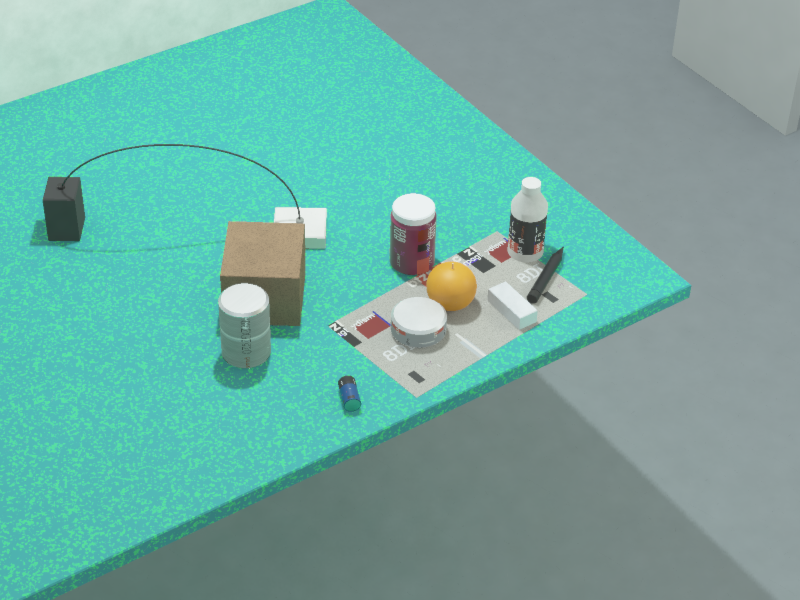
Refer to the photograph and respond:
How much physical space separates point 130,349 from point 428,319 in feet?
1.477

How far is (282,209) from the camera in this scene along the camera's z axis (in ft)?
9.181

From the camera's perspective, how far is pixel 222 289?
2.577 m

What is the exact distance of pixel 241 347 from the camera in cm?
251.7

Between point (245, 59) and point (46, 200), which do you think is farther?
point (245, 59)

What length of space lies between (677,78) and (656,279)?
1955 mm

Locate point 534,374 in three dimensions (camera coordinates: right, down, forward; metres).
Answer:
(0.290, 0.161, 3.698)

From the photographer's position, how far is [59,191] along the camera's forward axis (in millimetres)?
2722

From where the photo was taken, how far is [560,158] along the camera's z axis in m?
4.288

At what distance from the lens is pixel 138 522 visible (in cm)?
232.0

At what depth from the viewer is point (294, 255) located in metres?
2.598

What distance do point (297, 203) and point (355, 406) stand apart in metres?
0.427

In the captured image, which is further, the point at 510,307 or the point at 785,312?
the point at 785,312

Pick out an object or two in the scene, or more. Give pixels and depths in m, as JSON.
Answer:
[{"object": "marker", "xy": [545, 276], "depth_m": 2.695}, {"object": "jar", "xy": [413, 234], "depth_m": 2.656}]

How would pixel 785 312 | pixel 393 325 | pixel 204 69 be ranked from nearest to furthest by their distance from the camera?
pixel 393 325
pixel 204 69
pixel 785 312

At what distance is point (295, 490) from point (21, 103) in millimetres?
945

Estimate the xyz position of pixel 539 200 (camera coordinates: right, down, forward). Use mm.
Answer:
(218, -156, 2686)

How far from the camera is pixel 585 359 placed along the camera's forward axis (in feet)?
12.261
